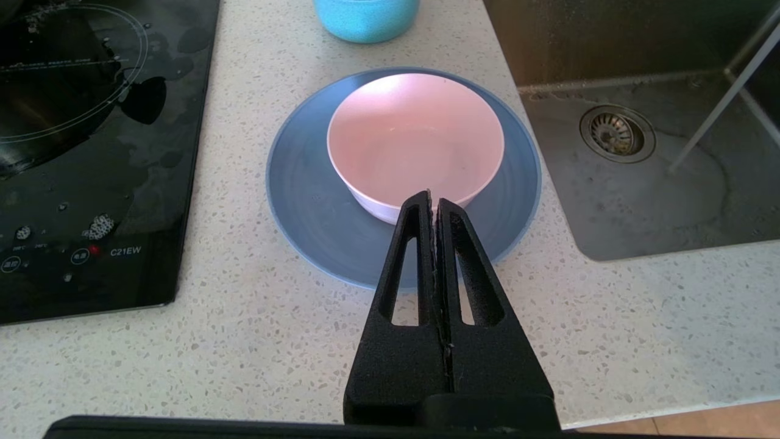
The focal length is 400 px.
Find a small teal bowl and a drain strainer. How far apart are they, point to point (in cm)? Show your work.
Small teal bowl: at (367, 22), depth ≈ 34.4 cm
Drain strainer: at (616, 130), depth ≈ 60.1 cm
Gap across the image ≈ 36.7 cm
Depth gap = 60.1 - 34.4 = 25.7 cm
Total distance = √(gap across the image² + depth gap²) = √(36.7² + 25.7²) = 44.8 cm
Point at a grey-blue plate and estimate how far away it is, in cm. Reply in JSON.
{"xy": [334, 232], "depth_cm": 26.1}
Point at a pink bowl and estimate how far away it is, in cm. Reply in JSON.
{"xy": [415, 133], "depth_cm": 30.8}
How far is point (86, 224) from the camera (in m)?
0.265
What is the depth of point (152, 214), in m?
0.269
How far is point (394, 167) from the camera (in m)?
0.296
